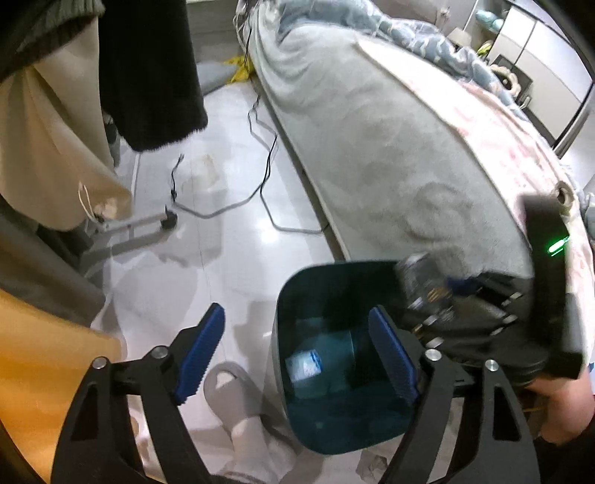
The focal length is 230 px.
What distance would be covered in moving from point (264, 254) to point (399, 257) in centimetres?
34.0

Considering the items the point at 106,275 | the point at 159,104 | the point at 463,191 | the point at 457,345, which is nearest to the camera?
the point at 457,345

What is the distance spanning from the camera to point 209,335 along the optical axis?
9.0 cm

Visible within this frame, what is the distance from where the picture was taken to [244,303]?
0.51 m

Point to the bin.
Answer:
(298, 287)

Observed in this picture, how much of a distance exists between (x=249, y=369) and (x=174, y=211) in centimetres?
46.2

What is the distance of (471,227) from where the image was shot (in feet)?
0.70

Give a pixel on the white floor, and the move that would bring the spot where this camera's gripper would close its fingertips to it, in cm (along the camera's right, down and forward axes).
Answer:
[223,242], offset (-18.4, -4.6, 43.6)

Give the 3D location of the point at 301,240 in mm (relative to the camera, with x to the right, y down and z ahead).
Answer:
(16, -17, 608)

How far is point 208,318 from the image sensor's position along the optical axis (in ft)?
0.32

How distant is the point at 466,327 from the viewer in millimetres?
109

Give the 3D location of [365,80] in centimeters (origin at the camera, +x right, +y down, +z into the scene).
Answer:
(13.2, -31.4, 33.3)

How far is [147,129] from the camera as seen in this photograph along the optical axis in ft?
0.93

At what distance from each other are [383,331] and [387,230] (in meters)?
0.28

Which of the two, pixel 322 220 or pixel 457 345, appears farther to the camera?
pixel 322 220

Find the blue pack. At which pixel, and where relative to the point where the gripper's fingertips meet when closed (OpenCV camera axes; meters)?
(303, 367), offset (0.017, 0.222, 0.311)

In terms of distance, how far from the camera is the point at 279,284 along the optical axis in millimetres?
544

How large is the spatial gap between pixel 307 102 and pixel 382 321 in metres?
0.59

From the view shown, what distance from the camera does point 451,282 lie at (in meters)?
0.18

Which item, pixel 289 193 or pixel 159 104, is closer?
pixel 159 104
